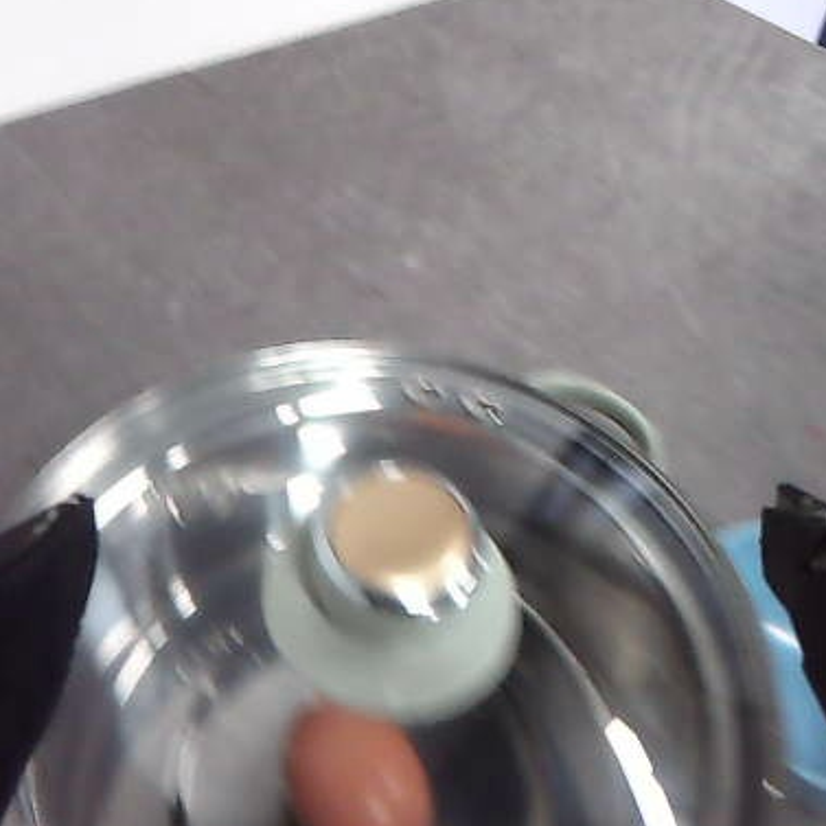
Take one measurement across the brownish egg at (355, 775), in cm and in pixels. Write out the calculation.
Real size ≈ 4.5 cm
Edge pixels: (288, 775), (426, 775)
Size in pixels = 426 - 288 = 138 px
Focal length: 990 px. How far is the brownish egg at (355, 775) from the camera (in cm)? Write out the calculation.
Distance from the camera = focal length * real size / size in pixels = 990 * 4.5 / 138 = 32.3 cm
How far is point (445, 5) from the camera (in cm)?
93.5
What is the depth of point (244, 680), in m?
0.382
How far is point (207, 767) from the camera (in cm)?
36.1
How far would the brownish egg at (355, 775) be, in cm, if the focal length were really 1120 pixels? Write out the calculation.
Distance from the camera = focal length * real size / size in pixels = 1120 * 4.5 / 138 = 36.5 cm
